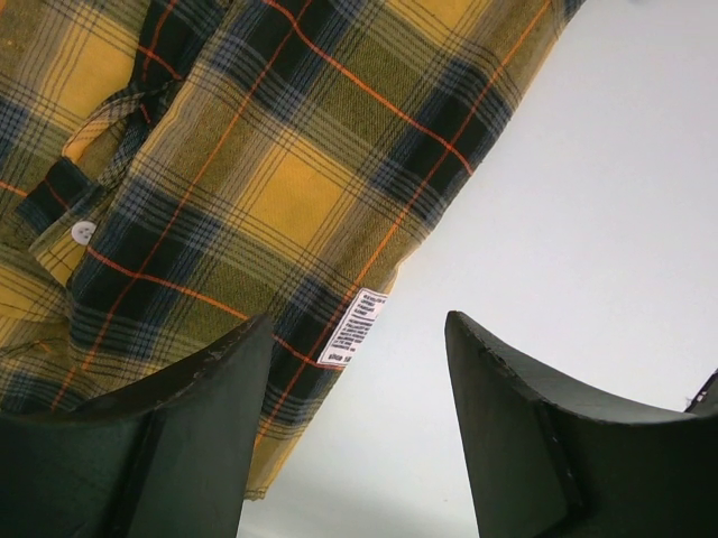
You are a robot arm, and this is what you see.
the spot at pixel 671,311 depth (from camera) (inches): 11.9
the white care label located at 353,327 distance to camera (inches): 9.8
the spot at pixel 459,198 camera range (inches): 10.3
